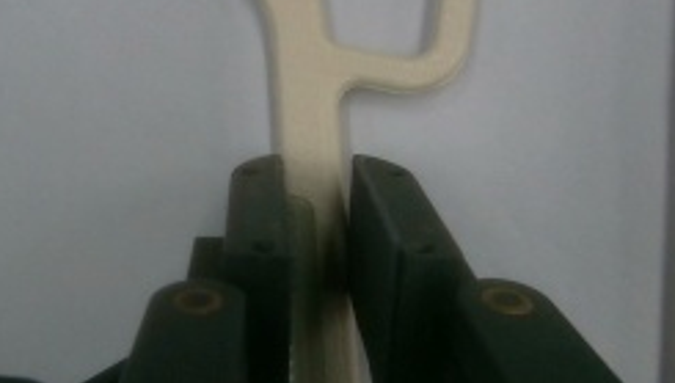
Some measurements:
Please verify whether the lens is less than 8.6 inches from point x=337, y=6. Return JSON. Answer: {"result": true}
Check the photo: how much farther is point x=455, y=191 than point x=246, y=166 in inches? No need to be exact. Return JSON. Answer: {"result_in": 1}
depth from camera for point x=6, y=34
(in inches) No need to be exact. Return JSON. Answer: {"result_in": 4}
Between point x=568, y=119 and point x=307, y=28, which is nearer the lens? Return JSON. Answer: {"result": "point x=307, y=28"}
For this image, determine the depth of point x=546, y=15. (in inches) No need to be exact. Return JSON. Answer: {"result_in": 5}
